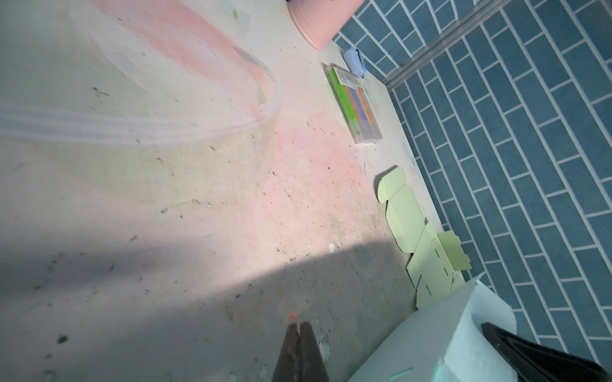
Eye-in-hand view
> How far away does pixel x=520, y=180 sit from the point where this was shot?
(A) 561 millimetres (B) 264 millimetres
(A) 561 millimetres
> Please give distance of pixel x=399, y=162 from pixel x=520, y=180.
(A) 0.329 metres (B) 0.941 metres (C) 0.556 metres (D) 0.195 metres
(A) 0.329 metres
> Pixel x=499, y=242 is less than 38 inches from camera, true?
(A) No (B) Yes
(B) Yes
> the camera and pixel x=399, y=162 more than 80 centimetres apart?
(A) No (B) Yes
(A) No
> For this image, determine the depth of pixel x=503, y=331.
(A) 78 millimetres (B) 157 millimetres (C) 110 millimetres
(B) 157 millimetres
